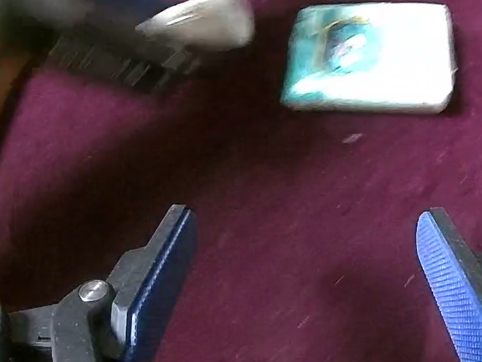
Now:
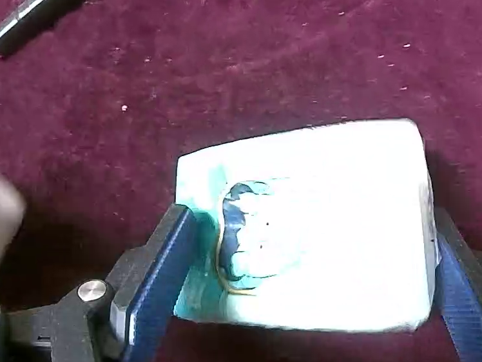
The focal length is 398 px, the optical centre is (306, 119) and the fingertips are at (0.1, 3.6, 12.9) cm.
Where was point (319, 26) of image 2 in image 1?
out of view
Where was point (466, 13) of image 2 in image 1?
out of view
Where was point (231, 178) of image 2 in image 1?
[336, 18]
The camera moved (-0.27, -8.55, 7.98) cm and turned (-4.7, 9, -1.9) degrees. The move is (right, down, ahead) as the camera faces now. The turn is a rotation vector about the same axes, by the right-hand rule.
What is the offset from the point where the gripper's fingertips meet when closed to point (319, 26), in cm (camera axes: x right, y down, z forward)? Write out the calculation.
In image 1: out of view, so can't triangulate
Estimated depth ≈ 15.3 cm
Right of the camera = (x - centre x) × depth / focal length = (319 - 306) × 15.3 / 398 = 0.5 cm
Down from the camera = (y - centre y) × depth / focal length = (26 - 119) × 15.3 / 398 = -3.6 cm
From the fingertips = (right, down, depth) - fingertips = (0.5, -3.6, 15.3) - (0.1, 3.6, 12.9) = (0.4, -7.2, 2.4) cm
Between the fingers? no
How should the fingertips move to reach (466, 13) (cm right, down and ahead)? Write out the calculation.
In image 1: out of view, so can't triangulate
Estimated depth ≈ 14.9 cm
Right of the camera ≈ 6.5 cm
Down from the camera ≈ -4.3 cm
From the fingertips = (right, down, depth) - fingertips = (6.5, -4.3, 14.9) - (0.1, 3.6, 12.9) = (6.4, -7.9, 2.0) cm
Between the fingers? no
